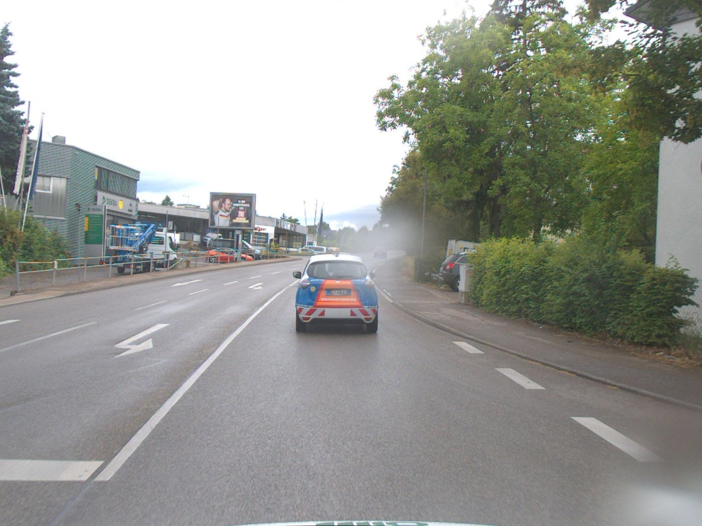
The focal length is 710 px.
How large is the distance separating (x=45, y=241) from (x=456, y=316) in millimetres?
28271

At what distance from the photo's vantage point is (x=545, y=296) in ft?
53.5

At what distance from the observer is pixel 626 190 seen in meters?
29.5

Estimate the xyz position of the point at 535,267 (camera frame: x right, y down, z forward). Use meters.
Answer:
(4.38, 0.10, 16.92)

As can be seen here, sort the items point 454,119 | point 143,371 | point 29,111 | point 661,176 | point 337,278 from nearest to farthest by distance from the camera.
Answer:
point 143,371 < point 337,278 < point 661,176 < point 29,111 < point 454,119

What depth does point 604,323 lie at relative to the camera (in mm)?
13864

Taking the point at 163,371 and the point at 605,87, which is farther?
the point at 605,87

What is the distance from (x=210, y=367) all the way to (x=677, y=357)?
725 cm

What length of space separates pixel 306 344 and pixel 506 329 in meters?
4.44

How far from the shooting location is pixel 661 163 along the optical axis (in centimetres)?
1761

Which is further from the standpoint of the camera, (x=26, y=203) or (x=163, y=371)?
(x=26, y=203)

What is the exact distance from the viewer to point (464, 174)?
124 feet

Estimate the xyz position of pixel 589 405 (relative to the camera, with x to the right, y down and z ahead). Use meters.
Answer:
(2.54, 1.45, 7.65)

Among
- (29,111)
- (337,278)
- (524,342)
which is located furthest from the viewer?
(29,111)

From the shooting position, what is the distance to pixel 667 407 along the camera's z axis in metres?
7.61

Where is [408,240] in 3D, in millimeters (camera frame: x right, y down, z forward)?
(4957, -1875, 61492)

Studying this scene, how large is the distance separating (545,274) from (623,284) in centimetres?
324

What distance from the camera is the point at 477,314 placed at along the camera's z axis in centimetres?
1837

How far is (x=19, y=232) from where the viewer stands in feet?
110

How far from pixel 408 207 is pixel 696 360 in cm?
5429

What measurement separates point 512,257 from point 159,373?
1068 centimetres

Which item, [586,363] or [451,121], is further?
[451,121]

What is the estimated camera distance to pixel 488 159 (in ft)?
124
